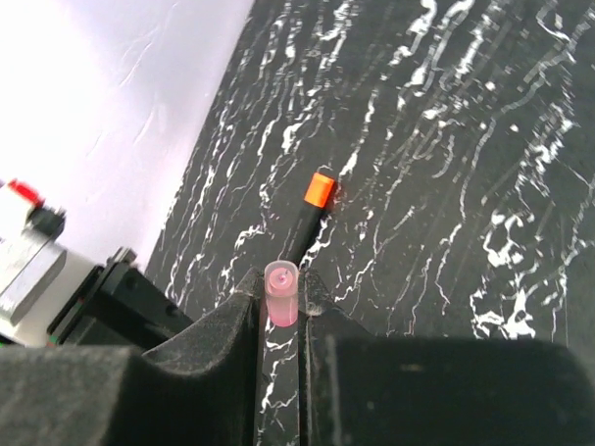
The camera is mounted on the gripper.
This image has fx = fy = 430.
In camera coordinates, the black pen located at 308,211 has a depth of 46.2 centimeters.
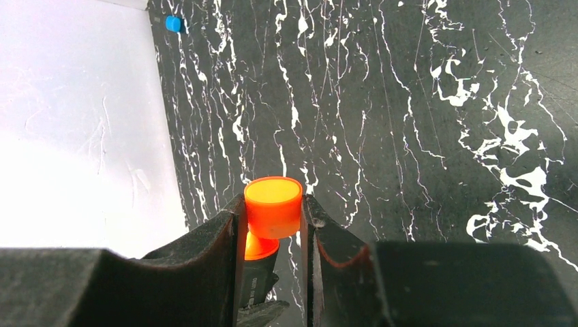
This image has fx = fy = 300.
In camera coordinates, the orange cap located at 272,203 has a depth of 13.8 centimeters.
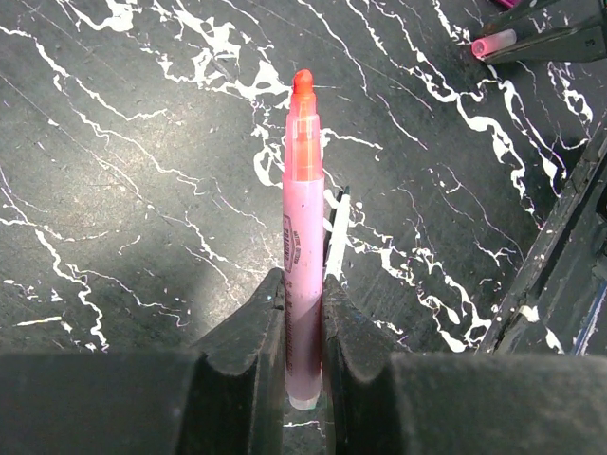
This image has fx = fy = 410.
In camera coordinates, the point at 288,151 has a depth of 9.9 centimeters.
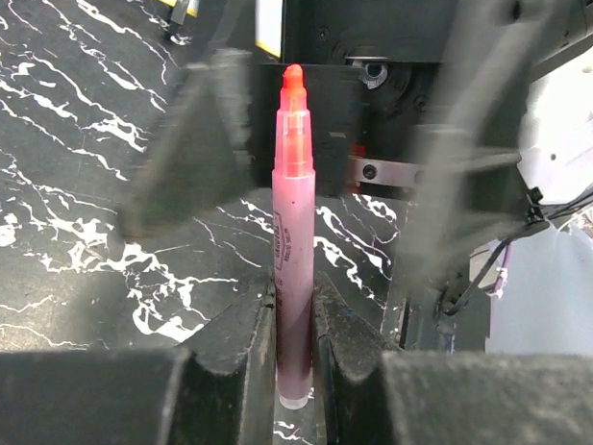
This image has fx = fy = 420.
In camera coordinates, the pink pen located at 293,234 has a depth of 10.6 centimeters.
